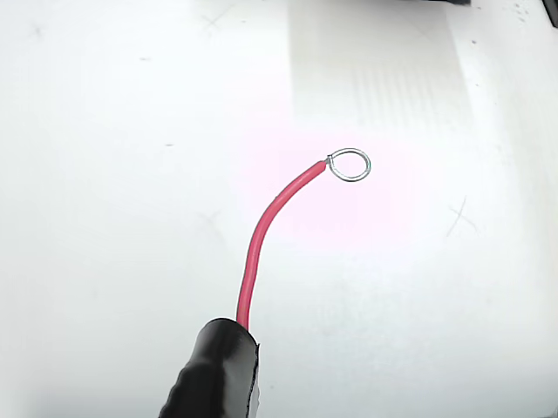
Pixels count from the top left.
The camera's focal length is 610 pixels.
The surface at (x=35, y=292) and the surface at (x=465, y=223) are 188 mm apart.
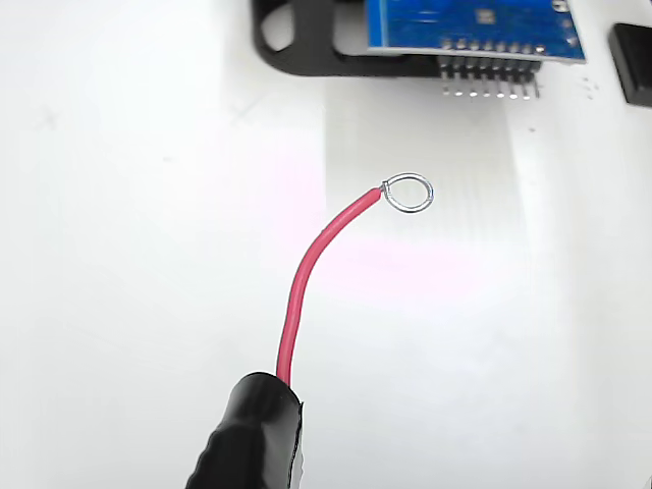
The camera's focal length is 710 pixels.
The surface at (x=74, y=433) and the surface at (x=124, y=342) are 45 mm apart.
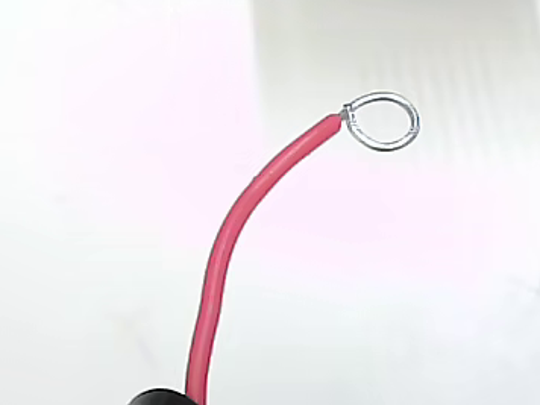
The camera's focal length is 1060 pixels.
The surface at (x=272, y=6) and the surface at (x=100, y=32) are 53 mm apart.
